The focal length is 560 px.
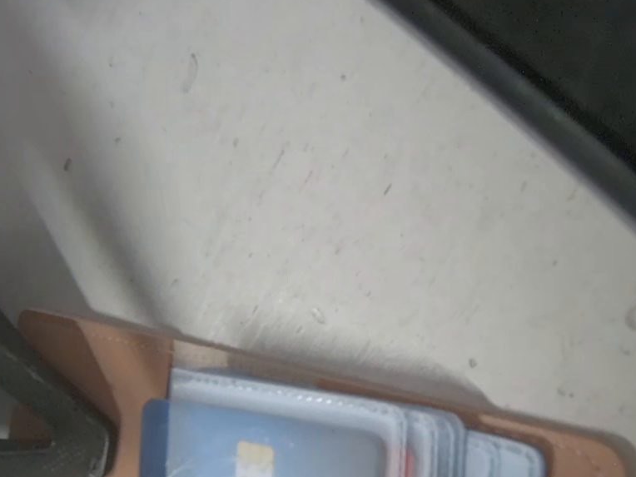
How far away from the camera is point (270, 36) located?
12.5 cm

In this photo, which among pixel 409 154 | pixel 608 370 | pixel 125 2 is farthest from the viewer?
pixel 125 2

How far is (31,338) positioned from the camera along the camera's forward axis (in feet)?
0.508

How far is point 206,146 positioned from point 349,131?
0.119 feet

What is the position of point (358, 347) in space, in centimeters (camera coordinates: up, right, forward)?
(-2.0, 0.8, 10.7)

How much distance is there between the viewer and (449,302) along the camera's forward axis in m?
0.100

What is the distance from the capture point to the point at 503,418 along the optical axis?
92mm

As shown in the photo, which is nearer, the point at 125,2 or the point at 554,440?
the point at 554,440

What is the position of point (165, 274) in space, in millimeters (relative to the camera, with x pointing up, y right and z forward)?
(-9, -35, 135)

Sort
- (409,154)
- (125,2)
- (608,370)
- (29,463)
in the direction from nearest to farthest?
(608,370) → (409,154) → (29,463) → (125,2)

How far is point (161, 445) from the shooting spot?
111mm

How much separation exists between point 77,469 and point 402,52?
114 millimetres

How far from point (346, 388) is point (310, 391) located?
0.010m

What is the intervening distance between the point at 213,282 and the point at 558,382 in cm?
7.5

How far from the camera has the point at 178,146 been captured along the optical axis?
0.136 meters

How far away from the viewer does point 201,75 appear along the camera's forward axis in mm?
134

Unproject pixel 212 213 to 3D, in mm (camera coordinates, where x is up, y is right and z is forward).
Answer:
(4, -23, 129)

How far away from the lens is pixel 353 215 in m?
0.111

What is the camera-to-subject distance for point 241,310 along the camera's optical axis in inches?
4.81

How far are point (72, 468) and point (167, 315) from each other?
0.041 meters

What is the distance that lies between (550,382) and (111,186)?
0.112 m

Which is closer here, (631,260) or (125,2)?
(631,260)

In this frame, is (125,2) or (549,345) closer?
(549,345)
